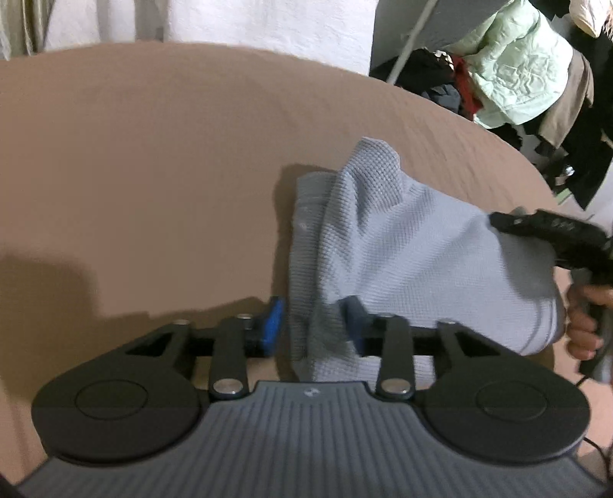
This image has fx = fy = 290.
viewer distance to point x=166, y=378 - 6.4 cm
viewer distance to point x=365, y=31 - 52.2 cm
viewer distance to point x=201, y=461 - 4.3 cm
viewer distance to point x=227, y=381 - 6.7 cm
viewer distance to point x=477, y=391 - 5.8 cm
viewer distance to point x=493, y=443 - 4.2 cm
